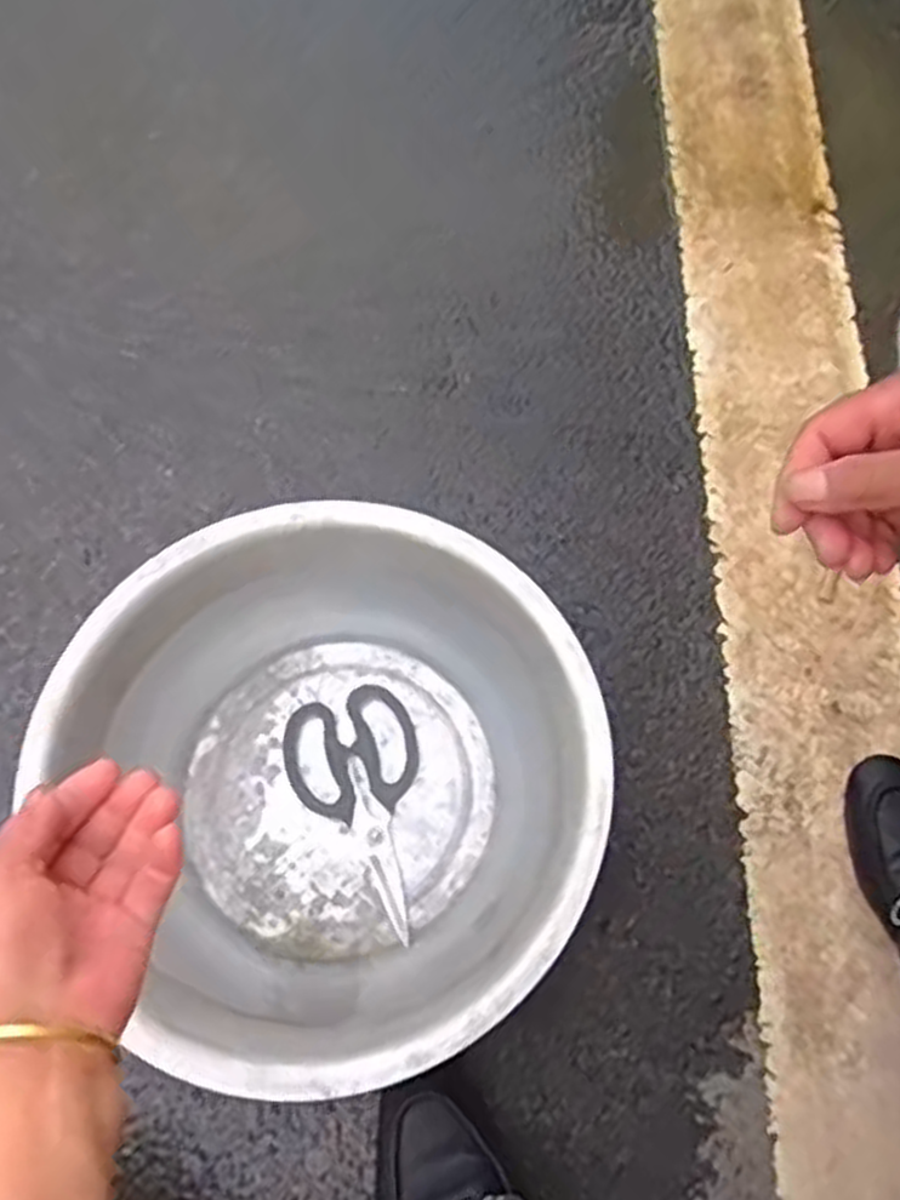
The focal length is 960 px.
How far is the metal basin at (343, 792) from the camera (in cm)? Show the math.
Endpoints: (312, 500), (312, 1103)
Physical span ≈ 40.7 cm
Span in the image = 1103 − 500 = 603 px
Distance from the camera = focal length × physical span ÷ span in the image = 960 × 40.7 ÷ 603 = 64.8 cm
